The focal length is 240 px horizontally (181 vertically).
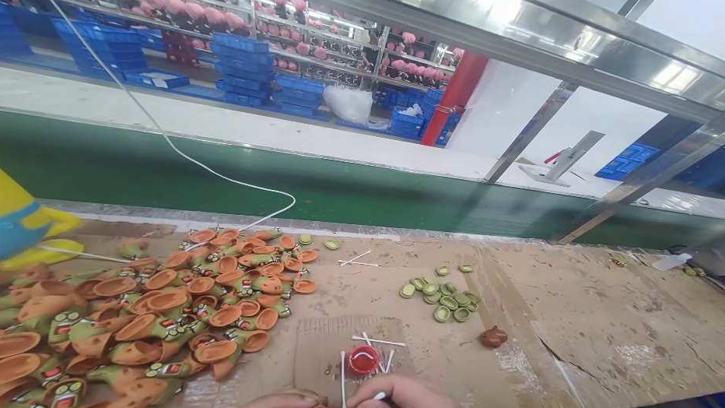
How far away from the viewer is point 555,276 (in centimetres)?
51.0

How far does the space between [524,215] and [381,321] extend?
1284mm

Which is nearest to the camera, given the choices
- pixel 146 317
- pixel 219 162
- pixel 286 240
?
pixel 146 317

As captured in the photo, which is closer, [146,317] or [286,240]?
[146,317]

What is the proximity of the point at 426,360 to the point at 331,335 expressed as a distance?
14.1 cm

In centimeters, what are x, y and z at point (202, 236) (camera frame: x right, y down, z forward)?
(-26.9, 7.5, 43.6)

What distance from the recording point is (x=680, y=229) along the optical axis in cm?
122.6

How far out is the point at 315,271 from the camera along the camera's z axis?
1.387 ft

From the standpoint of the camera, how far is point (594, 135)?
3.298 ft

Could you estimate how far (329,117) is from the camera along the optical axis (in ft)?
11.527

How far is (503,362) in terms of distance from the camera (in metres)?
0.314

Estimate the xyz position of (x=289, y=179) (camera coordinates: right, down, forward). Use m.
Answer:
(-0.195, -0.084, 0.704)

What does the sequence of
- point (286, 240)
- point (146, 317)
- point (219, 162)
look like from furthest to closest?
1. point (219, 162)
2. point (286, 240)
3. point (146, 317)

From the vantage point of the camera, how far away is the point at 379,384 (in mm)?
170

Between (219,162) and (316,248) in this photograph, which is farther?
(219,162)

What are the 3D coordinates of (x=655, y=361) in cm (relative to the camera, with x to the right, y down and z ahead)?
(53.1, 37.6, 34.9)

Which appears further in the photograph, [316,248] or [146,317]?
[316,248]

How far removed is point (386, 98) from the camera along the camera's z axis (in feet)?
16.732

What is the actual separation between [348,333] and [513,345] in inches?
10.67

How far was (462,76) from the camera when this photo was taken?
1565mm

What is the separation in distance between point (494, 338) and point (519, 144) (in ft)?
2.706

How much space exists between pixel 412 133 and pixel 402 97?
244.5 centimetres

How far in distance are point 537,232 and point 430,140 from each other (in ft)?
3.992
